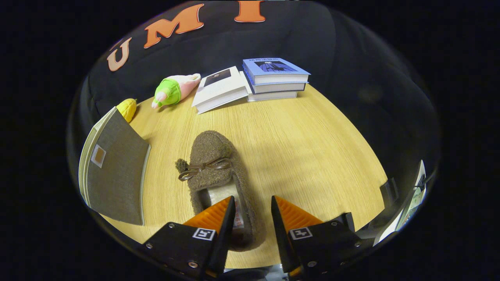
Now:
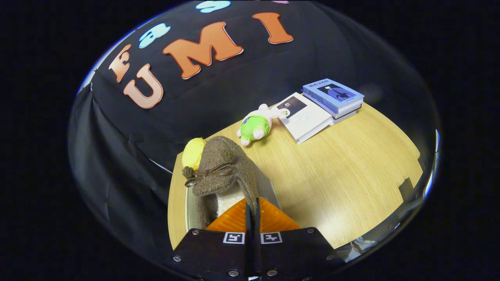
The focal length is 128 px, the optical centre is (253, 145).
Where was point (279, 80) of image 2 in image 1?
[228, 54]
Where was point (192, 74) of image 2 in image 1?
[152, 44]
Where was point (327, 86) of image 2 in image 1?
[270, 61]
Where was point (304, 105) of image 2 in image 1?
[229, 76]
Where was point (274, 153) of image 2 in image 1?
[171, 120]
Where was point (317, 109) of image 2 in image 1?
[237, 79]
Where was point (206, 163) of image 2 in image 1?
moved
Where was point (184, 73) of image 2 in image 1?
[147, 43]
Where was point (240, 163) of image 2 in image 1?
moved
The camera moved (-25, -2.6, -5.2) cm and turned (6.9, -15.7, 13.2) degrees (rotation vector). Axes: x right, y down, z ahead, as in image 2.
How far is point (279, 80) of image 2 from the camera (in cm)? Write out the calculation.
Same point in image 1: (228, 54)
Lens distortion: too large to triangulate
Depth: about 65.8 cm
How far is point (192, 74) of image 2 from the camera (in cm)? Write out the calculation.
Same point in image 1: (152, 44)
Lens distortion: too large to triangulate
Depth: about 53.6 cm
